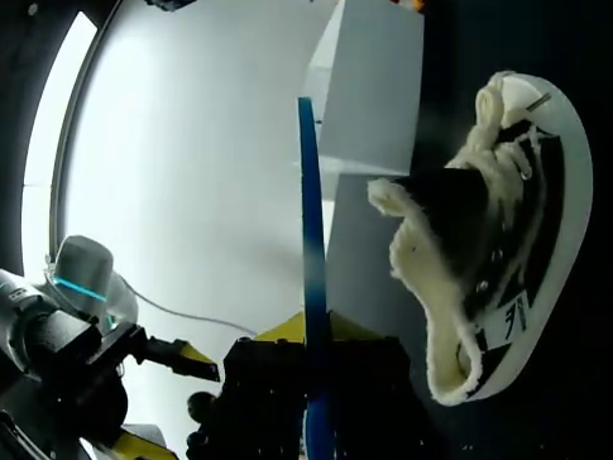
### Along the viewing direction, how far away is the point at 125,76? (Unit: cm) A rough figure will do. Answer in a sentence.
The range from the camera to the point at 125,76 is 128 cm.

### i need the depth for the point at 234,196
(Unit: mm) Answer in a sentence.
The point at 234,196 sits 1549 mm from the camera.

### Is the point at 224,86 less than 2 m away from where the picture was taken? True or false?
true

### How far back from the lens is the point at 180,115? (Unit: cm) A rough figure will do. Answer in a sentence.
The depth of the point at 180,115 is 141 cm.

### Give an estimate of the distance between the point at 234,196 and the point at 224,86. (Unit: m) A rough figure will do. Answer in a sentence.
Between the point at 234,196 and the point at 224,86, the distance is 0.69 m.

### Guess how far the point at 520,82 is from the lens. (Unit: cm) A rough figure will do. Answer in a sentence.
Looking through the camera, the point at 520,82 is about 11 cm away.

